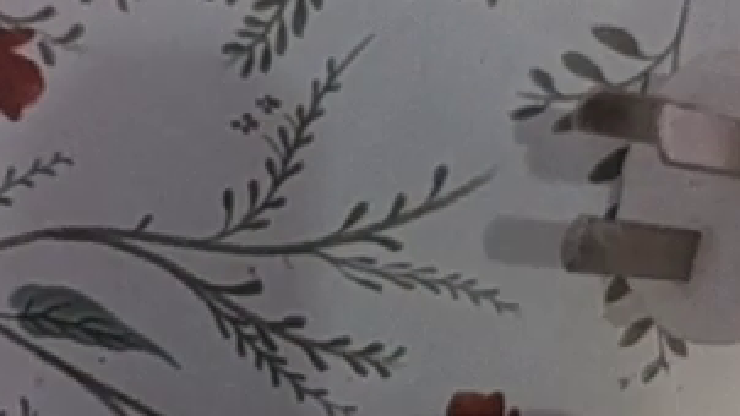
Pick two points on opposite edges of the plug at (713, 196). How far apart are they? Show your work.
Actual size: about 3.6 cm
Edges: (703, 343), (724, 53)
Apparent size = sqrt((724 - 703)^2 + (343 - 53)^2) = 291 px
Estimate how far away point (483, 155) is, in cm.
11.0
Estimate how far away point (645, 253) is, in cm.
10.2
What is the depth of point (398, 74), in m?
0.108
